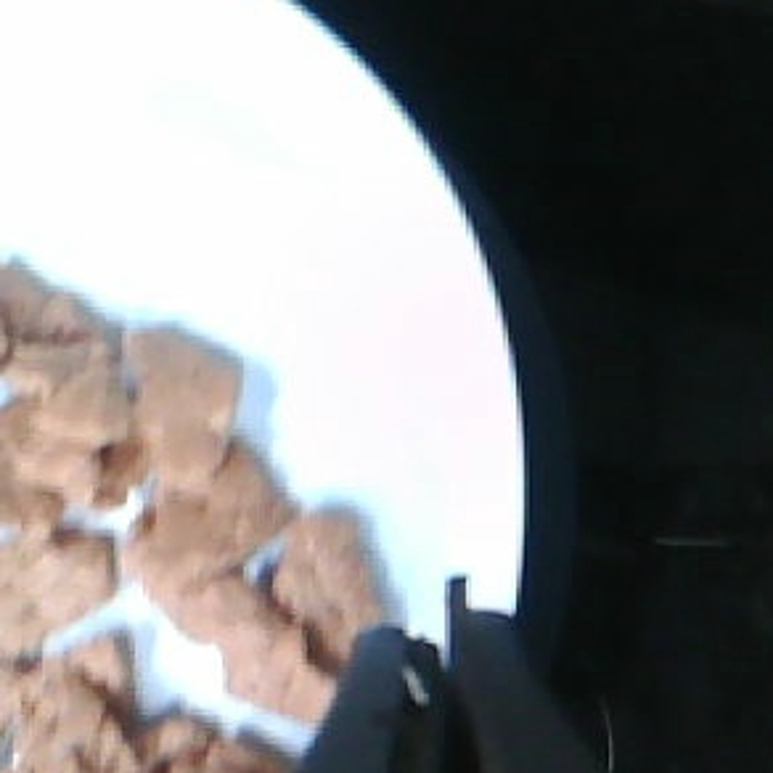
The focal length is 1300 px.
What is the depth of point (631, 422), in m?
0.192
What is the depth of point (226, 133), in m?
0.206
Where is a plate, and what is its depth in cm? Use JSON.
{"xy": [107, 131], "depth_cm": 21.5}
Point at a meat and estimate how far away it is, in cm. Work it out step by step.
Location: (1, 557)
Edges: (50, 530), (50, 636)
Span in pixels = 636 - 530 = 106 px
True span ≈ 1.6 cm
Distance from the camera = focal length * true span / span in pixels = 1300 * 1.6 / 106 = 19.6 cm
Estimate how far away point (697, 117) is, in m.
0.194
